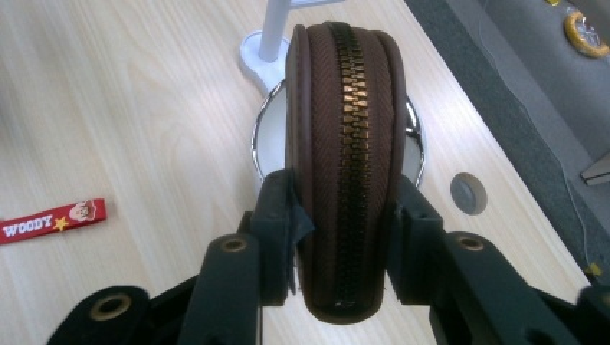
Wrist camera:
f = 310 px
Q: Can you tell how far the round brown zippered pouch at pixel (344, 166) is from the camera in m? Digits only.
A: 0.080
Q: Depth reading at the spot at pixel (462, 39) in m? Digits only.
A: 1.513
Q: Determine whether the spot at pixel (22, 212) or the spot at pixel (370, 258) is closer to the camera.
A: spot at pixel (370, 258)
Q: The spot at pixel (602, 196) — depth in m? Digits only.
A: 1.437
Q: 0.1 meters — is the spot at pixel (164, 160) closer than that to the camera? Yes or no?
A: No
